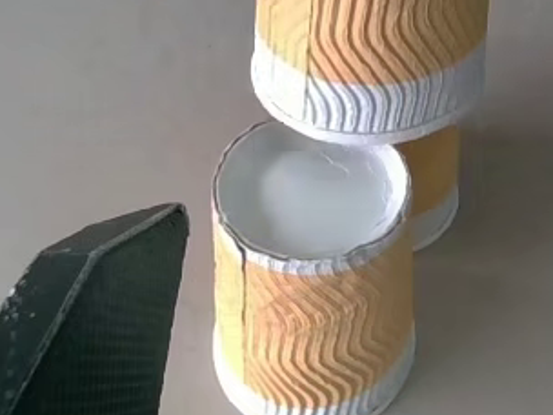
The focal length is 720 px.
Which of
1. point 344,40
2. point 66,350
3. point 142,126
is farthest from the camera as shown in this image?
point 142,126

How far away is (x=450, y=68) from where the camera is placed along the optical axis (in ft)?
0.614

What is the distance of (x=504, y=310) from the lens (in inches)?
9.84

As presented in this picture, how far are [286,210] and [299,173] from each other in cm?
1.3

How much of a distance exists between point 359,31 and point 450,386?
4.88 inches

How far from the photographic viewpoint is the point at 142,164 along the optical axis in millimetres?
303

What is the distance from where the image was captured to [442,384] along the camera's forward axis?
235 millimetres

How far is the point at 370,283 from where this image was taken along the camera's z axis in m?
0.185

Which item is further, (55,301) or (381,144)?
(381,144)

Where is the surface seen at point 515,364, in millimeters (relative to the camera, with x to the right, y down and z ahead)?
(81, 53, 237)

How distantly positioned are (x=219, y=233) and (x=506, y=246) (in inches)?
5.08

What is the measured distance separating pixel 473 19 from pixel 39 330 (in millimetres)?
150

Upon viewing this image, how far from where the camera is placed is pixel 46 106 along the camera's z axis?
0.329m

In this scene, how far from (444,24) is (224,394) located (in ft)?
0.445

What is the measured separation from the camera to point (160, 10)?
37.3 cm

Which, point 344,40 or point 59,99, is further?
point 59,99

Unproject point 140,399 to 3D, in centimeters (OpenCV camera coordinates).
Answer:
(-1.5, 2.2, 8.6)

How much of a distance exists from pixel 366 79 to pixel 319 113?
0.054 ft

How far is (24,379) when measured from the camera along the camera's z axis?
0.064m

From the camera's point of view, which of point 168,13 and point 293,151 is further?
point 168,13

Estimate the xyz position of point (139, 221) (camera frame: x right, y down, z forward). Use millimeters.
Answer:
(-16, 2, 91)

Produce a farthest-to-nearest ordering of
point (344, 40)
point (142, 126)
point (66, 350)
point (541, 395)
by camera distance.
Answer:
point (142, 126)
point (541, 395)
point (344, 40)
point (66, 350)

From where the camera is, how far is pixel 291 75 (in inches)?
7.45
